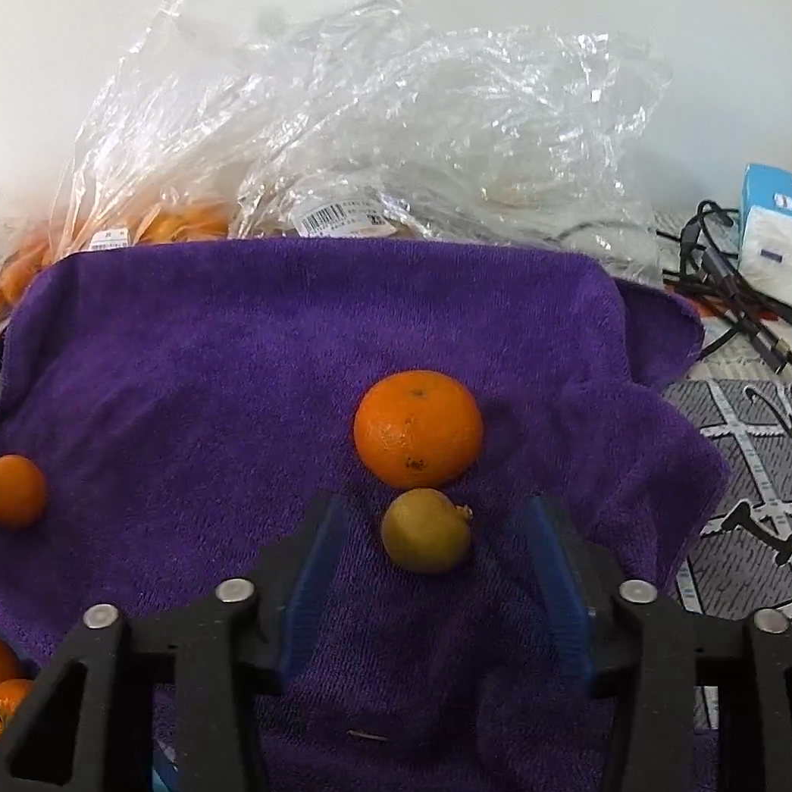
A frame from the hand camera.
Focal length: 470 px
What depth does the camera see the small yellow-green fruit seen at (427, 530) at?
In camera coordinates, the small yellow-green fruit seen at (427, 530) has a depth of 12.2 cm.
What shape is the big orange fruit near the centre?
It is round and slightly flattened, like a squat ball.
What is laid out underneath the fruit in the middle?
A purple towel
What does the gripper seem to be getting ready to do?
It seems to be about to pick up a small yellow-green fruit between its jaws.
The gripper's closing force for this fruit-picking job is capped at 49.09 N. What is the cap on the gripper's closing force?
49.09 N
